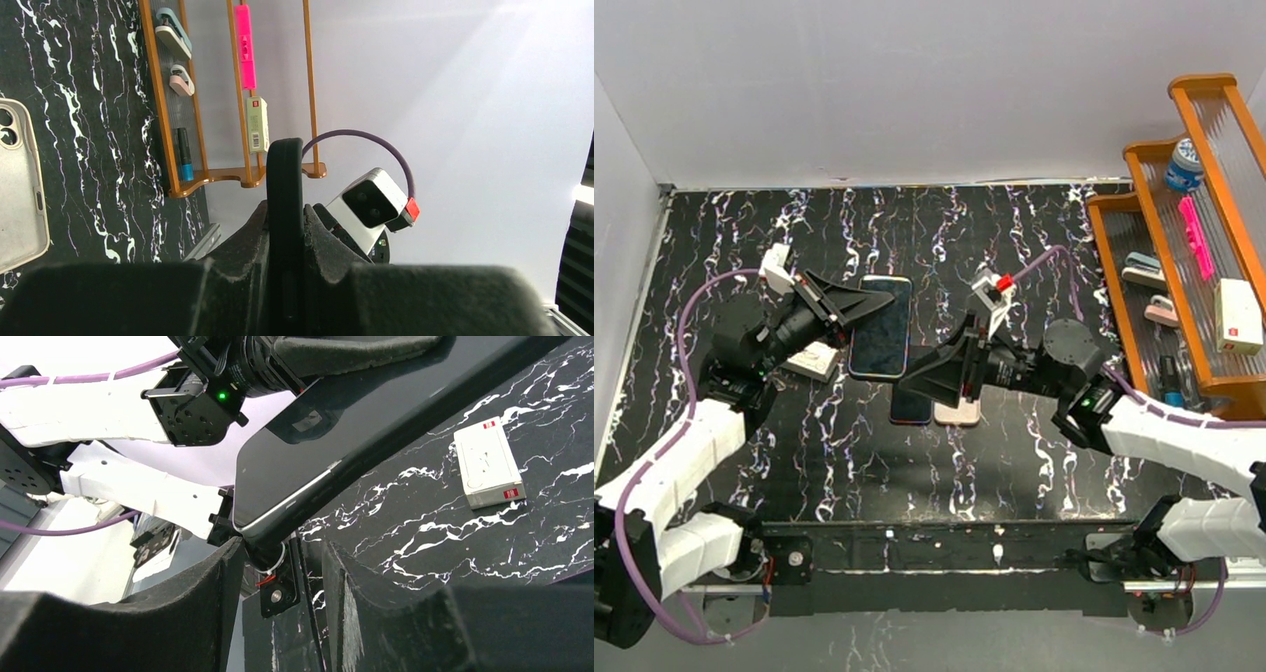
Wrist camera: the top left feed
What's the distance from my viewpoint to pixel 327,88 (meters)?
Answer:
0.747 meters.
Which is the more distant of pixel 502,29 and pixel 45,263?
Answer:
Pixel 502,29.
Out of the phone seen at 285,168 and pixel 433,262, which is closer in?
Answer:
The phone seen at 285,168.
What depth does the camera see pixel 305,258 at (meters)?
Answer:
0.079 meters.
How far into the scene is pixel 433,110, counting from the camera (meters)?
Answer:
0.738 meters.
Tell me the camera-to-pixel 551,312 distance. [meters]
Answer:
0.829 meters.
